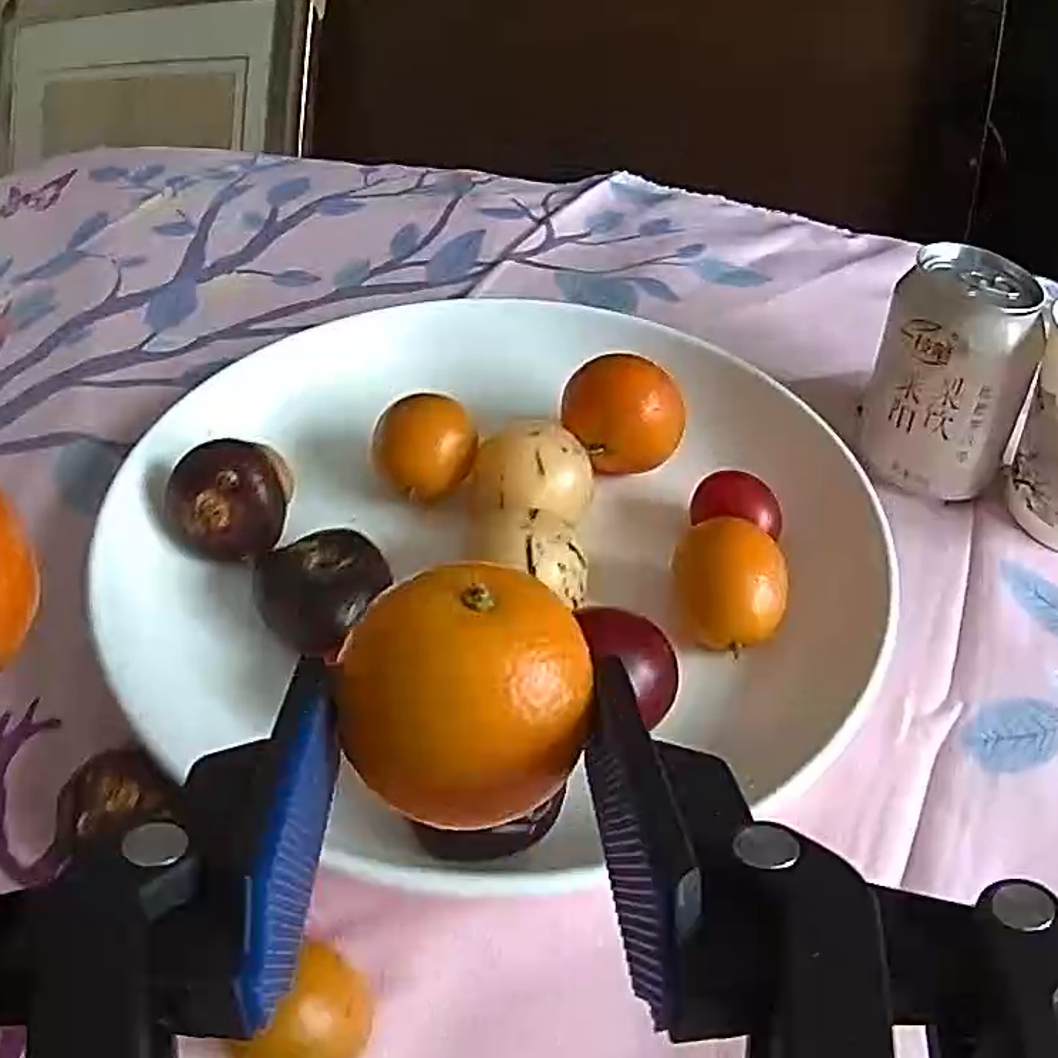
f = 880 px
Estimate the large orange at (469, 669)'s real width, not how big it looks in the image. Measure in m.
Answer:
0.032 m.
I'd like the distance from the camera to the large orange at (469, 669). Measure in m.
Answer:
0.103 m.
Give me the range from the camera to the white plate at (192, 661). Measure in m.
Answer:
0.252 m.
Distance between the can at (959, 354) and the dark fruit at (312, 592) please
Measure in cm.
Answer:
23.8 cm.
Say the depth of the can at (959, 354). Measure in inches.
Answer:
11.0 in.
